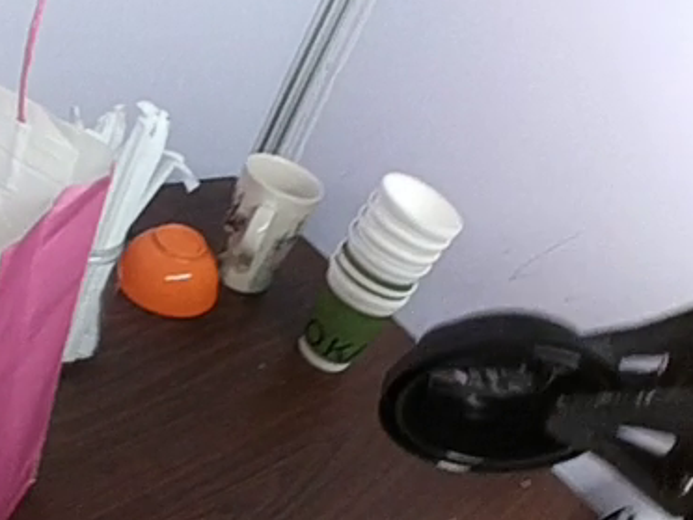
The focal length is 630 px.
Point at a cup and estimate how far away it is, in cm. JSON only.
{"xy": [248, 260], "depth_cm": 66.9}
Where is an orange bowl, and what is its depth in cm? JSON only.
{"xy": [170, 265], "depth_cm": 62.3}
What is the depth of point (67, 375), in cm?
52.1
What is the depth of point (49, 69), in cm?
58.9
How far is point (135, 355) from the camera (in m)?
0.58
